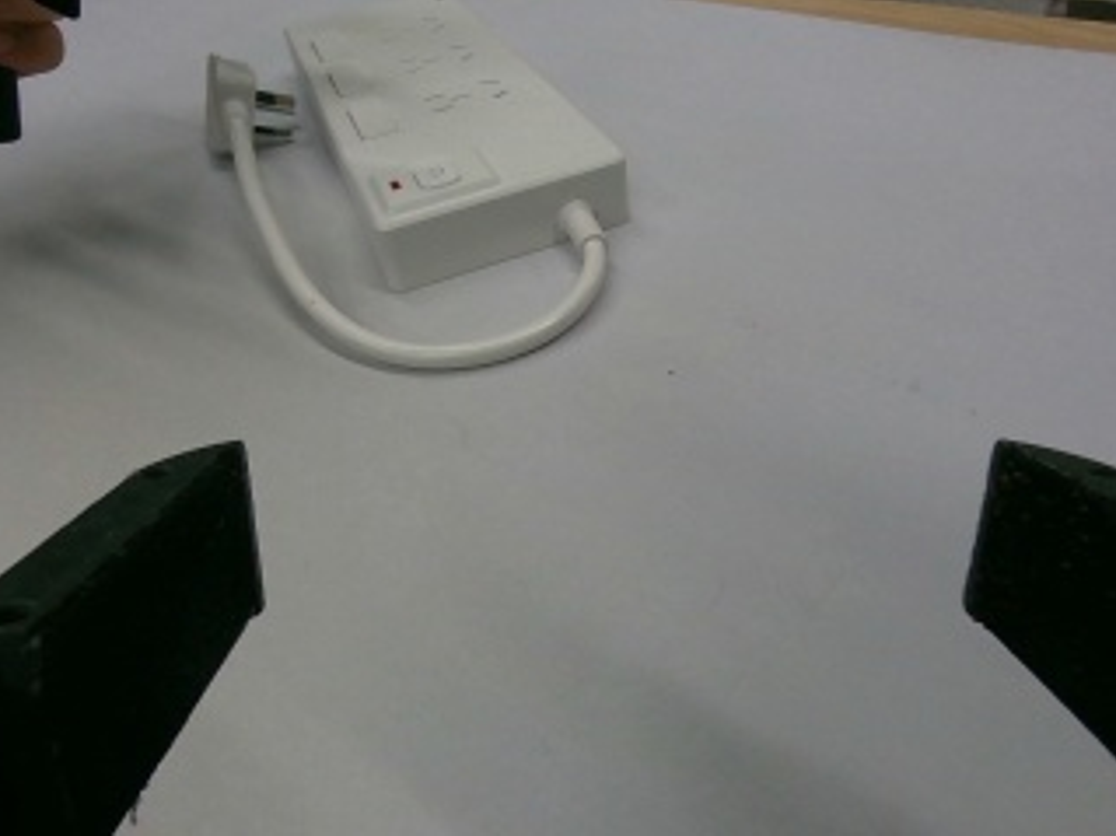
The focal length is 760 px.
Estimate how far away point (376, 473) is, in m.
0.20
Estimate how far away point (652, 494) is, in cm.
18.1
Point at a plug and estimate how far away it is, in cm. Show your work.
Location: (229, 75)
Edges: (208, 104), (295, 104)
Size in pixels = 295 − 208 = 87 px
Real size ≈ 3.5 cm
Distance from the camera = focal length × real size ÷ size in pixels = 760 × 3.5 ÷ 87 = 30.6 cm
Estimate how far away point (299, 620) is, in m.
0.17
